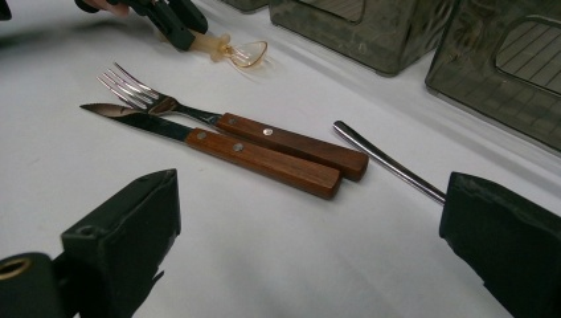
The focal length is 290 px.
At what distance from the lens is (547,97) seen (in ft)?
0.503

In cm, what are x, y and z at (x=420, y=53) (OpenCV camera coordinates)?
(11.1, -8.4, 22.7)

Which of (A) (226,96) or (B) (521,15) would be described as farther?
(A) (226,96)

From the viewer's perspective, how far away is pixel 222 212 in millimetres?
153

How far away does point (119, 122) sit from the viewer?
20.7 cm

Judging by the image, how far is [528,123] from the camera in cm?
16.7

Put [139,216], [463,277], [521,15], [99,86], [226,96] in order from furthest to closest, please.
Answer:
1. [99,86]
2. [226,96]
3. [521,15]
4. [463,277]
5. [139,216]

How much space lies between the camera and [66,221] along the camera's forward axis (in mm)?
155

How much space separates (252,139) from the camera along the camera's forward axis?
178 mm

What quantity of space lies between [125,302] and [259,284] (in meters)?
0.075

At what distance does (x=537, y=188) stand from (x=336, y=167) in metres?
0.105

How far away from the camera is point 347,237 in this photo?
0.139m

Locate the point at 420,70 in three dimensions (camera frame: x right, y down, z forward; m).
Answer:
(0.109, -0.069, 0.224)

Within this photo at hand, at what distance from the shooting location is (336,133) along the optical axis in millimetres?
186

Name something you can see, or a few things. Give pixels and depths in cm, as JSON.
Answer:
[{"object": "wooden-handled fork", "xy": [291, 141], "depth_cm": 16.9}]

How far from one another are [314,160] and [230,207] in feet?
0.173

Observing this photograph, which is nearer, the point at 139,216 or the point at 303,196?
the point at 139,216

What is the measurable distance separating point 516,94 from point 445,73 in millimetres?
42
